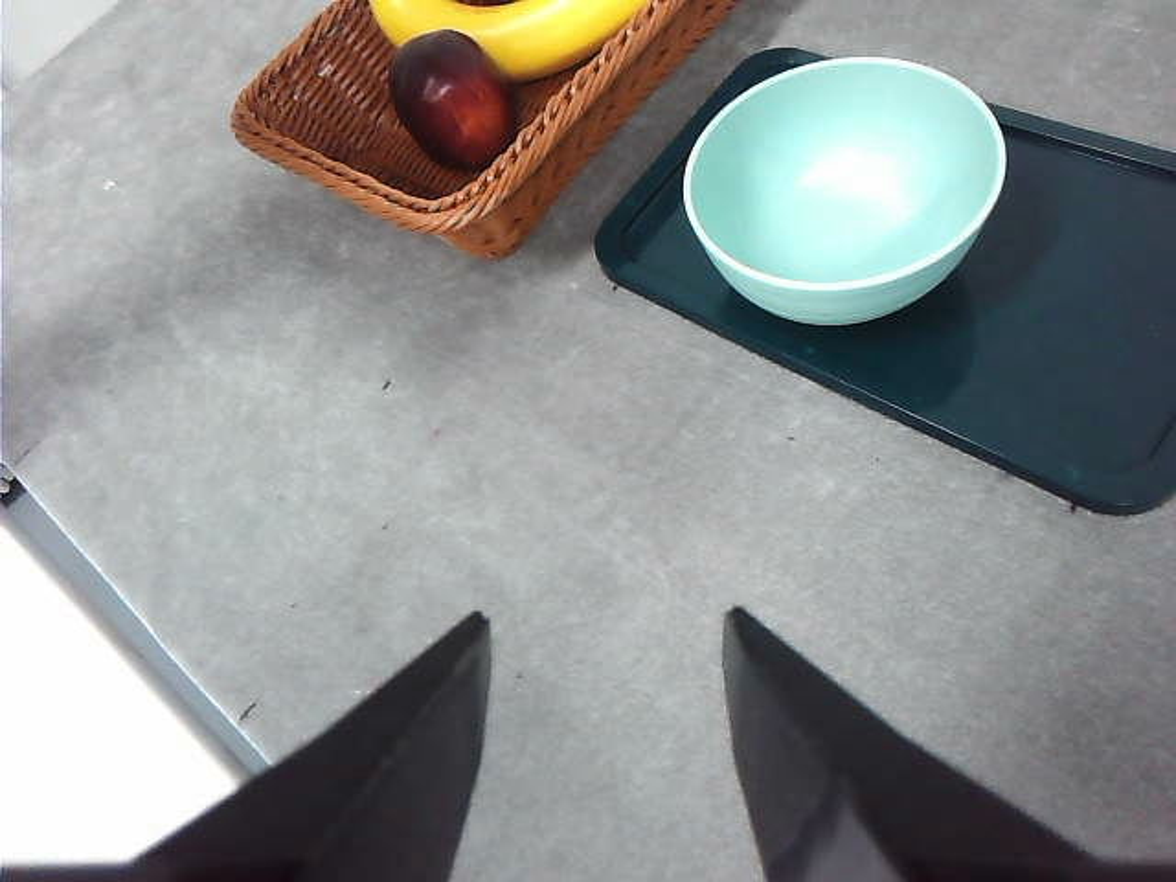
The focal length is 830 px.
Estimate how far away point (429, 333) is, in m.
0.417
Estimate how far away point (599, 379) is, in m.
0.377
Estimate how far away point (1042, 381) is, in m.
0.320
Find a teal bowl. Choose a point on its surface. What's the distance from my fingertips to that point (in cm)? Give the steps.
Where the fingertips would meet: pixel (608, 637), depth: about 12.3 cm
Teal bowl: pixel (846, 184), depth: about 37.3 cm
Ahead = object depth - fingertip depth = 37.3 - 12.3 = 25.0 cm
Right of the fingertips: about 10.8 cm
Down from the fingertips: about -14.4 cm
Distance = sqrt(ahead^2 + right^2 + down^2) = sqrt(25.0^2 + 10.8^2 + (-14.4)^2) = 30.8 cm
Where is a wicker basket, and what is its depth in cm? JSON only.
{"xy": [348, 140], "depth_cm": 48.0}
